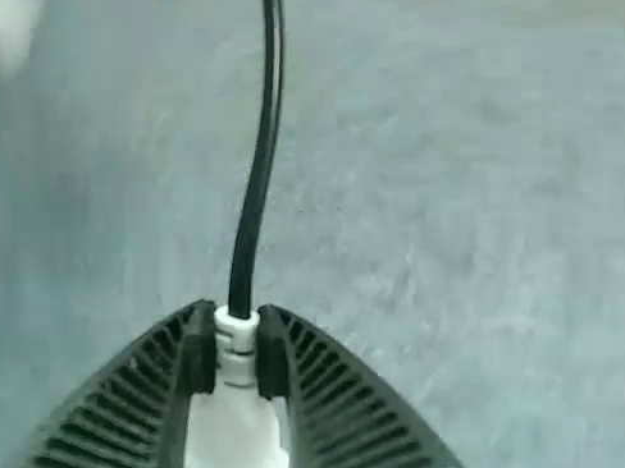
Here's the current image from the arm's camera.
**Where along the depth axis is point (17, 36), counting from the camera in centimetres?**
27.5

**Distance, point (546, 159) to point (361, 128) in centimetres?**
8.8

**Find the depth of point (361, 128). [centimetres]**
27.6

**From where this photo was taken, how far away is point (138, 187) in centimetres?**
26.2

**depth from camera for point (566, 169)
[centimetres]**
27.6

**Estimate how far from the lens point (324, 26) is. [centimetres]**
29.0

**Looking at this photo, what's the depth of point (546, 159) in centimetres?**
27.7

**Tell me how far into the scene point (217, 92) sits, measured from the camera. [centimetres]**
27.6

